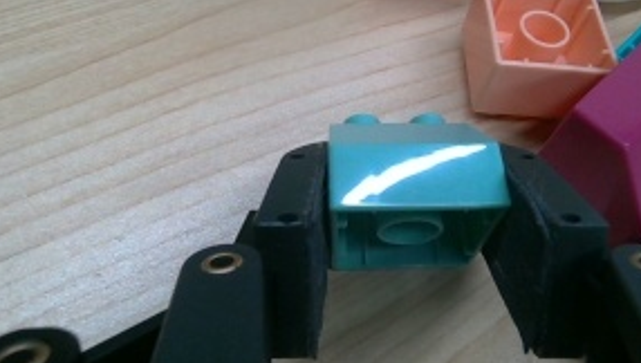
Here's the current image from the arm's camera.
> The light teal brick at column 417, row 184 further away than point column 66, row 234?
No
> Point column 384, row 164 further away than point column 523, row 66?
No
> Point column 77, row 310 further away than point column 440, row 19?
No
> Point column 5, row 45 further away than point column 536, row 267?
Yes
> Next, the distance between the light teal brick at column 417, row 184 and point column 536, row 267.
22 mm
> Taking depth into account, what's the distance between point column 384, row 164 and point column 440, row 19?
89 mm
